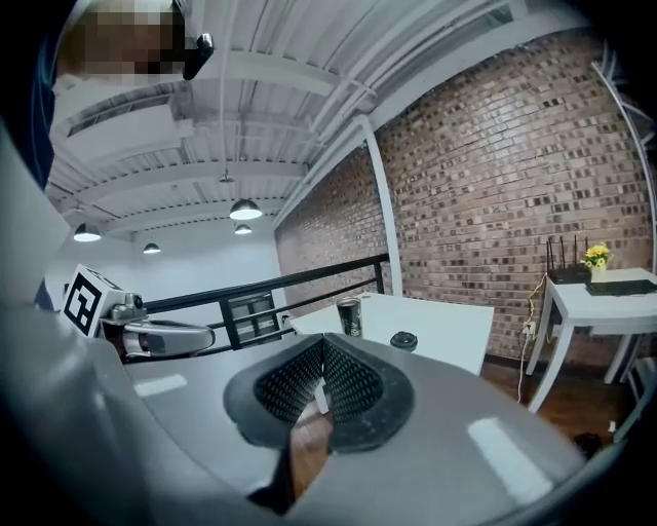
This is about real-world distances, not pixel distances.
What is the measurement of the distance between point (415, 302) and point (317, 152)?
2.720 metres

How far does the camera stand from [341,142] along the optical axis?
5.419ft

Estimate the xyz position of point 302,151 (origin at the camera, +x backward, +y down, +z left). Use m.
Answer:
(-2.290, -1.830, 0.429)

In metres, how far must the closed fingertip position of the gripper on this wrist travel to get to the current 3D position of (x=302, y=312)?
4.293

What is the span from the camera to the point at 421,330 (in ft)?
1.595

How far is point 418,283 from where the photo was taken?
1320 mm

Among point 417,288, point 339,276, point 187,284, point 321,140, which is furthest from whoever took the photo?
point 187,284

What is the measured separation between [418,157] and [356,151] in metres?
0.834

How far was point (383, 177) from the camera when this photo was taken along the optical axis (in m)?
1.289

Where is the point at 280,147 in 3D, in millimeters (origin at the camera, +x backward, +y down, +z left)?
(-2081, -1778, 741)

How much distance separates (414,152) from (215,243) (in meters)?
5.248

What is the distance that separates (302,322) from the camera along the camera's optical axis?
765 mm

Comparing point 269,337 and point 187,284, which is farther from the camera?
point 187,284

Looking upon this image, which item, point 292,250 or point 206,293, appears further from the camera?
point 292,250

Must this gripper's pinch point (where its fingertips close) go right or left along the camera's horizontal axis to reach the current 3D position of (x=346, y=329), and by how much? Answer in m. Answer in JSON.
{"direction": "right", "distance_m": 0.065}

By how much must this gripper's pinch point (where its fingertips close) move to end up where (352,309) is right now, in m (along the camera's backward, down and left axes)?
(-0.339, 0.095, -0.081)

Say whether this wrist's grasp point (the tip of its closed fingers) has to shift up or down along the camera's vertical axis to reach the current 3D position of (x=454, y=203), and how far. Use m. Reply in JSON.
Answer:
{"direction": "up", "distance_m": 0.474}

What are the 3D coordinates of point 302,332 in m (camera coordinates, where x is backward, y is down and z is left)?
(-0.651, 0.324, 0.114)

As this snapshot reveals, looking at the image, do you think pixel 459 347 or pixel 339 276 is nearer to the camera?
pixel 459 347

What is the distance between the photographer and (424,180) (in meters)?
1.092

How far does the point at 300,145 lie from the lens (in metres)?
2.129

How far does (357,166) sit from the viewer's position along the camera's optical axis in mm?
1690

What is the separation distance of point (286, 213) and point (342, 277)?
2548 millimetres

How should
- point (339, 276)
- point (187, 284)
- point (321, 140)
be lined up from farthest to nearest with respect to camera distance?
point (187, 284) → point (339, 276) → point (321, 140)

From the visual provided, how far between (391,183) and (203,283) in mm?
5290

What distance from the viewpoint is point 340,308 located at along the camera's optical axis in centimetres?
45.4

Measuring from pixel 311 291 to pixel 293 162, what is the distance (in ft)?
8.607
